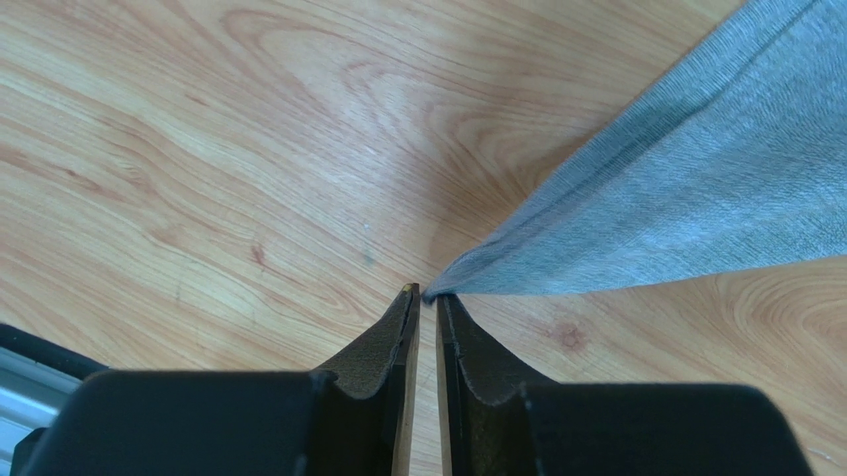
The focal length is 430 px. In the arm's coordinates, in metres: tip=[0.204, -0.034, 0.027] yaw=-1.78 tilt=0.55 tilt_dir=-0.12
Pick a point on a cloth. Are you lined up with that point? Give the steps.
Cloth: at (698, 192)
Where the gripper would land: (430, 271)
Error right in the picture ≈ 0.094 m
Error up in the picture ≈ 0.035 m
Picture right, in the arm's axes = (cos(yaw), sin(yaw)) = (cos(-1.78), sin(-1.78)) = (-0.208, -0.978)
Picture up, in the arm's axes = (-sin(yaw), cos(yaw)) = (0.978, -0.208)
Move = error right × picture right + error up × picture up = 0.094 × (-0.208, -0.978) + 0.035 × (0.978, -0.208) = (0.015, -0.099) m
Goal = tip + move = (0.204, -0.034) + (0.015, -0.099) = (0.219, -0.133) m
Length of the move = √(0.015² + (-0.099)²) = 0.100 m
Lined up (within 0.02 m)? 0.100 ≥ 0.02, so no
